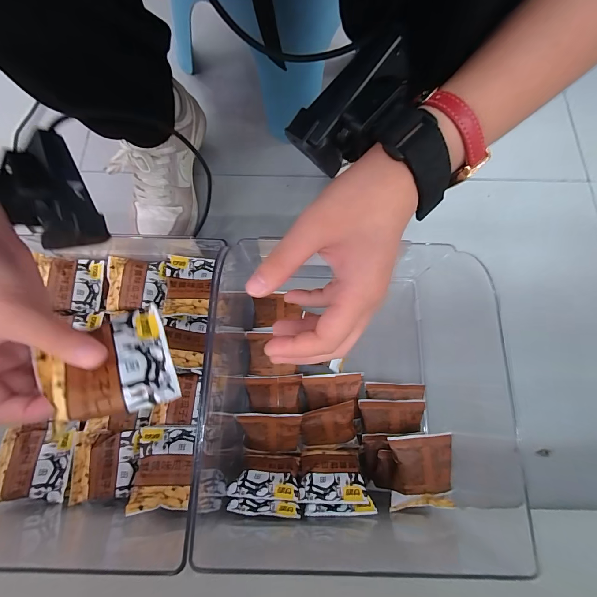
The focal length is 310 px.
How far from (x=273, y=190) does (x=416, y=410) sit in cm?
36.4

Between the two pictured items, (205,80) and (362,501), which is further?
(205,80)

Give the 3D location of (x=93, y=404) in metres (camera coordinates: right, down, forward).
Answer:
(-0.111, 0.057, 0.166)

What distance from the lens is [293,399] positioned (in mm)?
367

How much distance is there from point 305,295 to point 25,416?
181 mm

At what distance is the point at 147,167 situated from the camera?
1.225ft

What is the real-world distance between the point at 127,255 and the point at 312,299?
0.917 ft

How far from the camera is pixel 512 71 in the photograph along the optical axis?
0.155 metres

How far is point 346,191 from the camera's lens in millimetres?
163

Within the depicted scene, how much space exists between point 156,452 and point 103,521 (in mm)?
102

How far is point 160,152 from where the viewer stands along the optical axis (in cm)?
38.2

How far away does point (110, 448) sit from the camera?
319 millimetres

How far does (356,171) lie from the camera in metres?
0.165

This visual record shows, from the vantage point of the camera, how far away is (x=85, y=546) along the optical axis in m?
0.300

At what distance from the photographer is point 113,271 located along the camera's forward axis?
0.375 meters

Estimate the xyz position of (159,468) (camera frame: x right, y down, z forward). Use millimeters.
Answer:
(-130, 160, 290)

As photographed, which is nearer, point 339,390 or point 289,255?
point 289,255

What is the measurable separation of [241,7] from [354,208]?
42.3cm

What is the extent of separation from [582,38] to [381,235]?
13.8 cm

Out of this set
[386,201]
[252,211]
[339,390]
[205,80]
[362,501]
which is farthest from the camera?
[205,80]

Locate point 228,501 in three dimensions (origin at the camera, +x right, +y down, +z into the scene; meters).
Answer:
(-0.068, 0.199, 0.302)

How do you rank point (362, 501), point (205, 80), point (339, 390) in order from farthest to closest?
point (205, 80)
point (339, 390)
point (362, 501)

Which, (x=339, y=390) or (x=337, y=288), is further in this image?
(x=339, y=390)
